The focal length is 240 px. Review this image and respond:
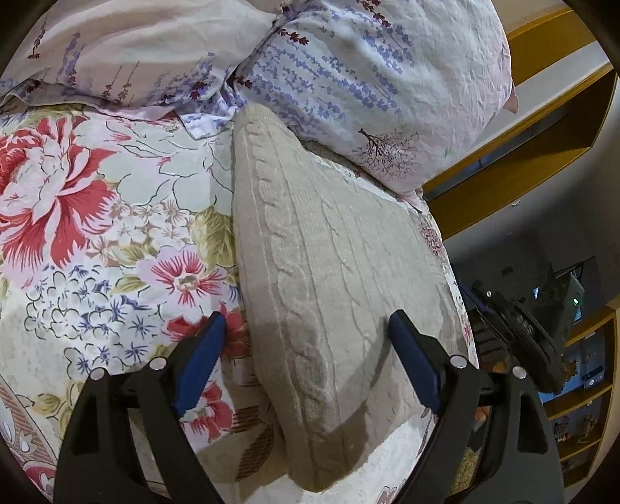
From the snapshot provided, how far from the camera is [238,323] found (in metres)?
0.124

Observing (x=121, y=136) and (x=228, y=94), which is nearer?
(x=121, y=136)

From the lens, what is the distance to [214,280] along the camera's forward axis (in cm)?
12.4

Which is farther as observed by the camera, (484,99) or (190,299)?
(484,99)

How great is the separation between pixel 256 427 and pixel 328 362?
0.059 meters

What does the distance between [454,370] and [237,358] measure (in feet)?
0.336

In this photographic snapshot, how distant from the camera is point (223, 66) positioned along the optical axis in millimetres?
139

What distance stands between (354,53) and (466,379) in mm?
259

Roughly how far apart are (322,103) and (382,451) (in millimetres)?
325

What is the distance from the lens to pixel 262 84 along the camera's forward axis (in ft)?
0.596

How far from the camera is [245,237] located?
0.121m

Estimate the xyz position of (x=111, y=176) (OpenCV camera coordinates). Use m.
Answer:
(-0.114, -0.044, 0.096)

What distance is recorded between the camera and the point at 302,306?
10.3 cm

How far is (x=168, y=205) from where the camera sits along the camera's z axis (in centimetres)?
12.0

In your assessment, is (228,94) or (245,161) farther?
(228,94)

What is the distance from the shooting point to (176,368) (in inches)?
2.70

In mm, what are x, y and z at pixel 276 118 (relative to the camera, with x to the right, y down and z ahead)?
(-28, -116, 181)

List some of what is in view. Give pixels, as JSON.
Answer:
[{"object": "floral bedspread", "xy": [97, 240]}, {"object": "beige cable-knit garment", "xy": [321, 279]}]
